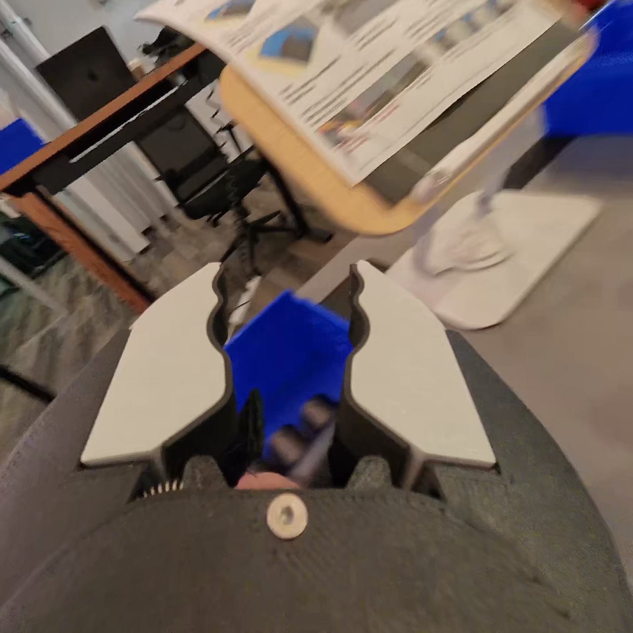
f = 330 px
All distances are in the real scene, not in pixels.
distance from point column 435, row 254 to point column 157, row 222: 414.1 centimeters
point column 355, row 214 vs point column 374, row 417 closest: point column 374, row 417
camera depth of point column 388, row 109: 29.3 centimeters
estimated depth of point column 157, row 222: 382.1 centimeters
